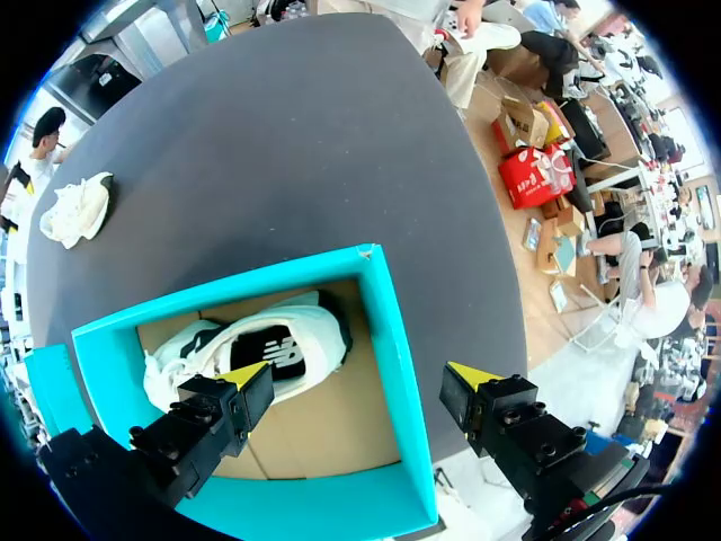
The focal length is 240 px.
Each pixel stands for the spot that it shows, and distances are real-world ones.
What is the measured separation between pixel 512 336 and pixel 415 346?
16.4cm

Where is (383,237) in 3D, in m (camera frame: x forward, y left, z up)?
(0.291, -0.030, 0.047)

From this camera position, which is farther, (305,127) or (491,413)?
(305,127)

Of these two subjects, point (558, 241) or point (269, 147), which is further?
point (558, 241)

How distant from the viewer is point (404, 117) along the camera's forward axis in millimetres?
305

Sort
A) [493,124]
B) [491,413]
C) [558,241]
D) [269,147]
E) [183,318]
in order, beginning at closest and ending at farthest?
1. [491,413]
2. [183,318]
3. [269,147]
4. [558,241]
5. [493,124]

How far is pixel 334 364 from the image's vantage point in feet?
0.586

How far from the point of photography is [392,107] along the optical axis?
305 millimetres

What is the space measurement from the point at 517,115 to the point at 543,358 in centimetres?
148.6

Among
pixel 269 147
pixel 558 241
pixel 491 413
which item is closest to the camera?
pixel 491 413

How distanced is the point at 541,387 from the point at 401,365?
167.1 cm

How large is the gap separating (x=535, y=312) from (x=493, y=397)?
58.12 inches

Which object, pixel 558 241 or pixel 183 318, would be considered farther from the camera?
pixel 558 241

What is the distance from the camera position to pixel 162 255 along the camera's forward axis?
0.856 ft

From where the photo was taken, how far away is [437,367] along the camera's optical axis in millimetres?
289

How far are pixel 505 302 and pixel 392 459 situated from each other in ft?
0.934

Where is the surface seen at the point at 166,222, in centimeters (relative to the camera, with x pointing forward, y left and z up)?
(26.3, 28.7, 7.9)

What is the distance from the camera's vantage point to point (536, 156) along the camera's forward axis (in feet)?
2.706

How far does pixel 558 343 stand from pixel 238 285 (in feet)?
5.879

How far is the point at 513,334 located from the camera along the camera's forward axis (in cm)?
30.3

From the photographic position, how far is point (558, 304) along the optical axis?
44.63 inches

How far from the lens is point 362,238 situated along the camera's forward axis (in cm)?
28.8

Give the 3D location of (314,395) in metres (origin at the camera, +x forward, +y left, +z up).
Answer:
(0.268, 0.055, -0.149)
